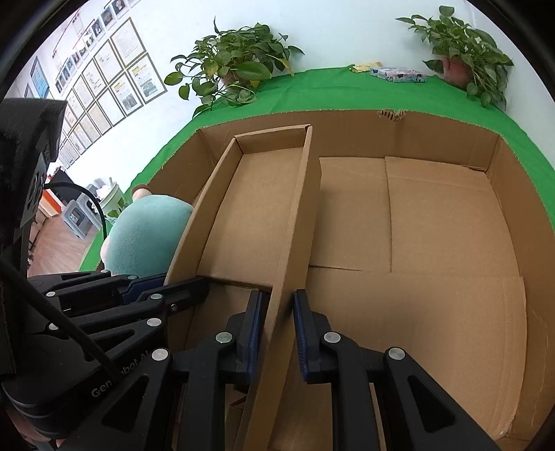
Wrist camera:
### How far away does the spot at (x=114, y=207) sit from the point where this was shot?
30.3 cm

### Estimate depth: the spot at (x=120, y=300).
10.3 cm

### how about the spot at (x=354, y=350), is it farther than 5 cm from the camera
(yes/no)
yes

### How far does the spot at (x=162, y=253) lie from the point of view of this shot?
14.8 cm

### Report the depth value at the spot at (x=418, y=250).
16.8 cm

